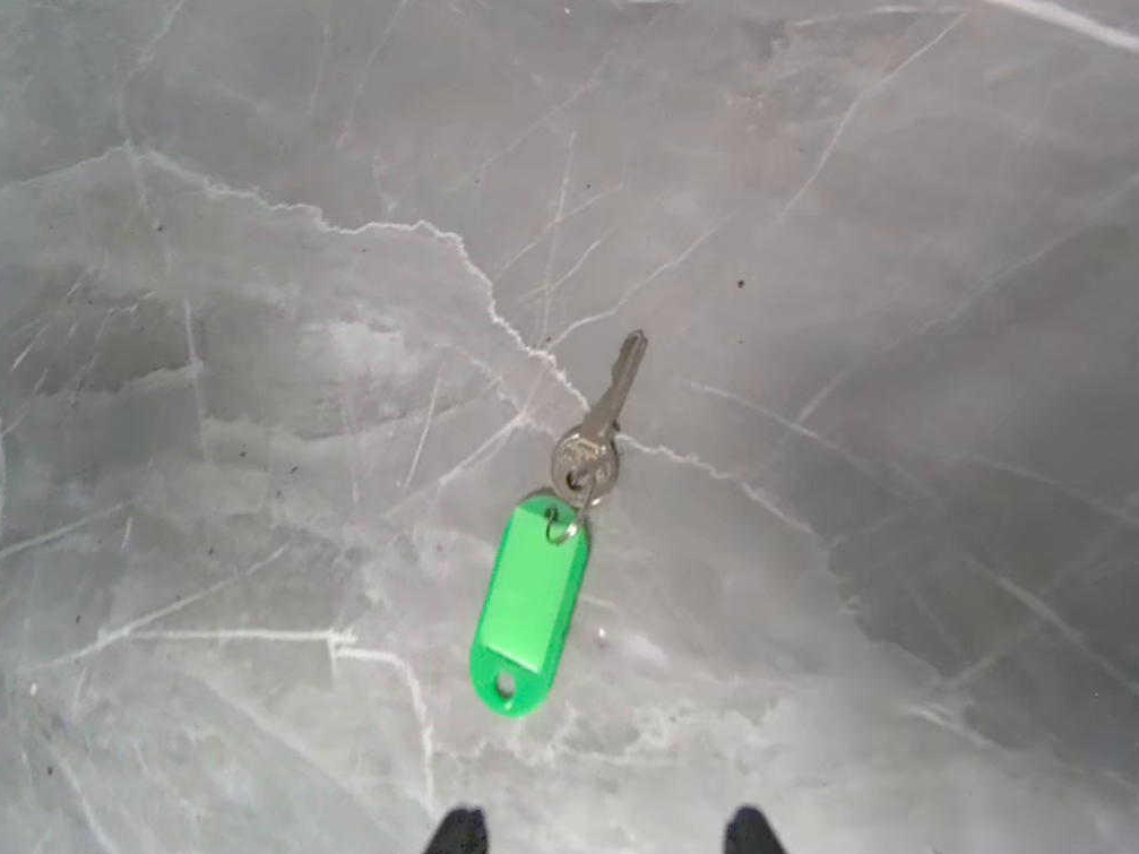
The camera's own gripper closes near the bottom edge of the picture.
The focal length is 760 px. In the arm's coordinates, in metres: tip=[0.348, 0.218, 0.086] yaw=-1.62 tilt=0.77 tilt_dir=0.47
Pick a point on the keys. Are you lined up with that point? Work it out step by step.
Keys: at (535, 591)
Going straight down, the gripper lands at: (739, 730)
Error right in the picture ≈ -0.046 m
Error up in the picture ≈ 0.026 m
Picture right, in the arm's axes = (cos(yaw), sin(yaw)) = (cos(-1.62), sin(-1.62)) = (-0.049, -0.999)
Picture up, in the arm's axes = (-sin(yaw), cos(yaw)) = (0.999, -0.049)
Move = error right × picture right + error up × picture up = -0.046 × (-0.049, -0.999) + 0.026 × (0.999, -0.049) = (0.028, 0.045) m
Goal = tip + move = (0.348, 0.218) + (0.028, 0.045) = (0.376, 0.263) m
Length of the move = √(0.028² + 0.045²) = 0.053 m
Lined up (within 0.02 m)? 0.053 ≥ 0.02, so no
